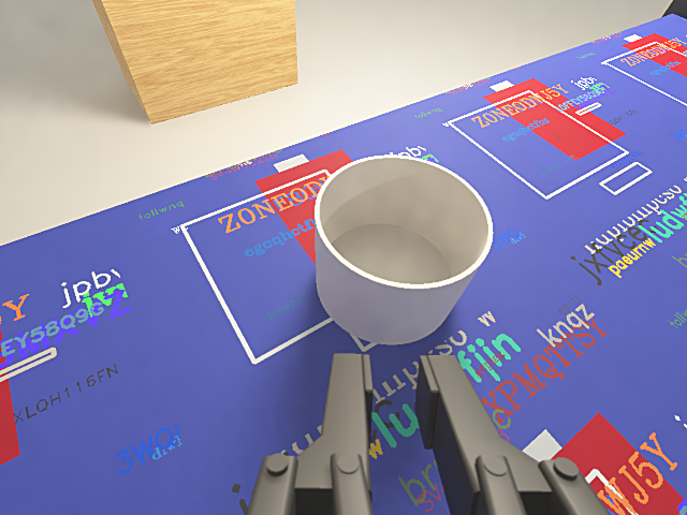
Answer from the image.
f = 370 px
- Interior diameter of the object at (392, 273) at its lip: 9.8 cm
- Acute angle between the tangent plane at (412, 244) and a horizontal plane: 0 degrees
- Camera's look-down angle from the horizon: 54 degrees
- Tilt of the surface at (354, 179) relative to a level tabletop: 90 degrees
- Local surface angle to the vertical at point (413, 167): 0 degrees
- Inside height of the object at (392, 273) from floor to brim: 6.5 cm
